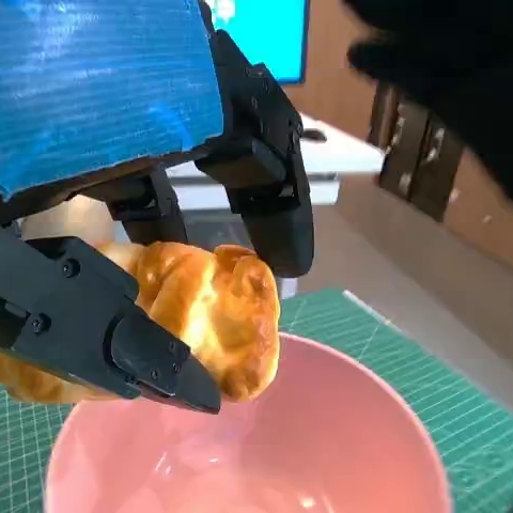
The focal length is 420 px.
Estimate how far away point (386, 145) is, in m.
3.257
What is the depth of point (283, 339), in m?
0.312
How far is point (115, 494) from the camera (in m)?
0.235
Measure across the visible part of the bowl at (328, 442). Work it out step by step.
True size ≈ 19.6 cm
Edges: (64, 423), (421, 423)
Size in the image = 421 - 64 = 357 px
